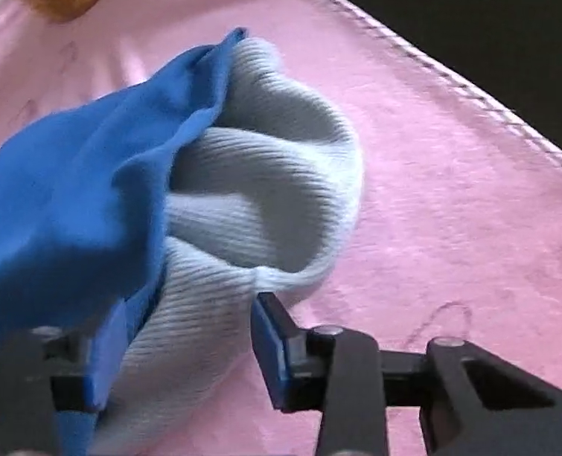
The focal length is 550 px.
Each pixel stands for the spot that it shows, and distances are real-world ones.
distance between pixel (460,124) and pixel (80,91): 25.1 centimetres
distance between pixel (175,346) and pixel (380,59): 15.1 centimetres
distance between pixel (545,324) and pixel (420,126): 9.5 centimetres
